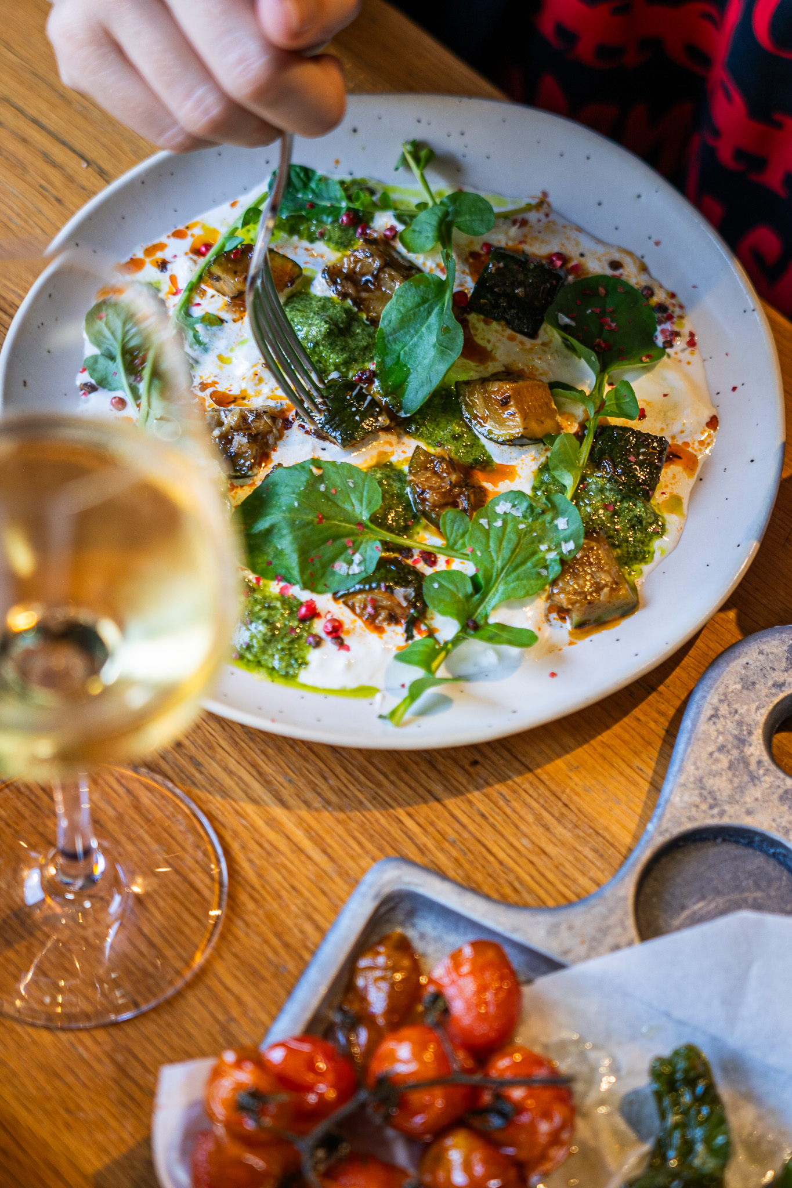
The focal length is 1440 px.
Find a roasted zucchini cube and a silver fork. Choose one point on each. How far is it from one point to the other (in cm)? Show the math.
Roasted zucchini cube: pixel (508, 408), depth ~ 47.6 cm
Silver fork: pixel (273, 315), depth ~ 47.5 cm
Difference across the image ~ 8.4 cm
Depth difference = 47.6 - 47.5 = 0.1 cm
Straight-line distance = sqrt(difference across the image**2 + depth difference**2) = sqrt(8.4**2 + 0.1**2) = 8.4 cm
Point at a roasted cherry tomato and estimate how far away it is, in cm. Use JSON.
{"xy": [530, 1114], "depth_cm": 35.2}
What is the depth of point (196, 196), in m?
0.509
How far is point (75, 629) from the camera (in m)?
0.340
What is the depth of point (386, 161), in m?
0.521
